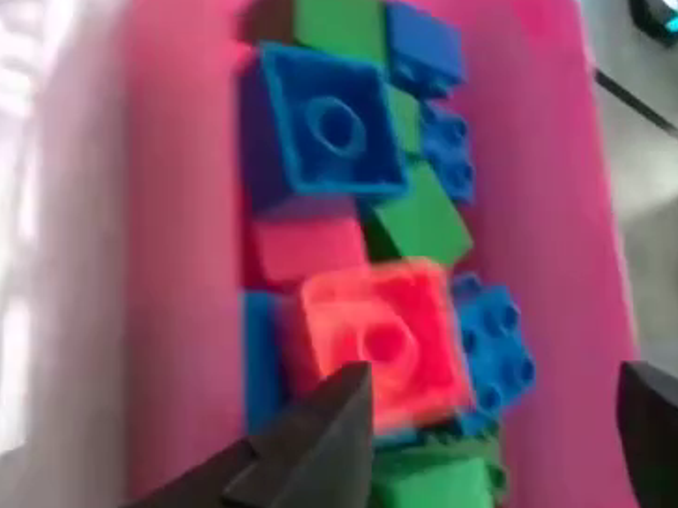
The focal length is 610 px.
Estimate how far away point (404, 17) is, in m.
0.185
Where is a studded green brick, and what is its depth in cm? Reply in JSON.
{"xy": [316, 12], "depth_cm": 16.4}
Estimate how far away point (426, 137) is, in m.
0.190
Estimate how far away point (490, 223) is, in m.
0.209
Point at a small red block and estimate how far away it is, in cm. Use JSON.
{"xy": [367, 312], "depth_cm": 14.5}
